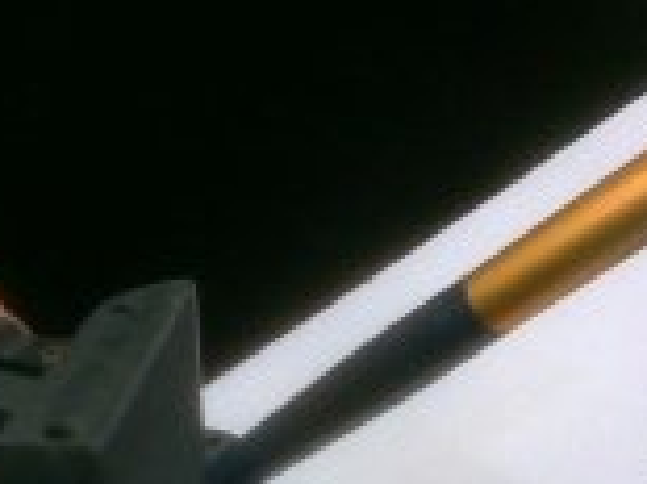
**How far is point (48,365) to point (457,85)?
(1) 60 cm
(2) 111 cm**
2

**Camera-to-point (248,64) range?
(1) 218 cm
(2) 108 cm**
2

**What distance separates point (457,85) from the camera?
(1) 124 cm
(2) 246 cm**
1

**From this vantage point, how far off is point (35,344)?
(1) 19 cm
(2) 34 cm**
1

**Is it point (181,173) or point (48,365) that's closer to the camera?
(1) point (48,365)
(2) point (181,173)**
1

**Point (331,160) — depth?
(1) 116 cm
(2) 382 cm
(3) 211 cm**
1

